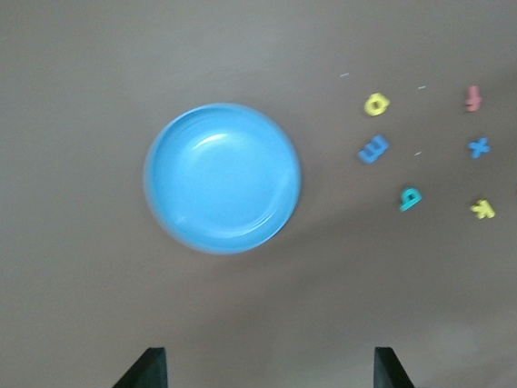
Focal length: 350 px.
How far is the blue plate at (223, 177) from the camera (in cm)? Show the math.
Actual size ≈ 19.9 cm
Opposite edges: (168, 124), (276, 232)
Apparent size = √((276 − 168)² + (232 − 124)²) = 153 px
Distance from the camera = focal length × actual size / apparent size = 350 × 19.9 / 153 = 45.5 cm
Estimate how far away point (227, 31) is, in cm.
43.8
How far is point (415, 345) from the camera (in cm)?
59.3
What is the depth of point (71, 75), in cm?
43.7
